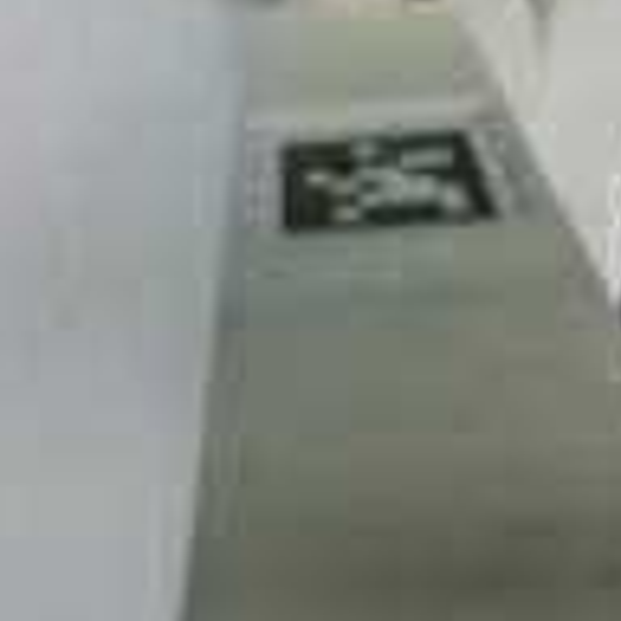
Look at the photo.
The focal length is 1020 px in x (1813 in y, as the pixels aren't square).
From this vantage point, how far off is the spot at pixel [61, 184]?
approximately 18.4 cm

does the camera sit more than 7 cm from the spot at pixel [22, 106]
yep

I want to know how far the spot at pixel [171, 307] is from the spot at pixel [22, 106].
approximately 3.3 cm

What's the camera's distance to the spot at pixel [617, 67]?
approximately 15.8 cm

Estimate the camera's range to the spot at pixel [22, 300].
approximately 18.8 cm

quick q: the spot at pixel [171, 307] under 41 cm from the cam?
yep

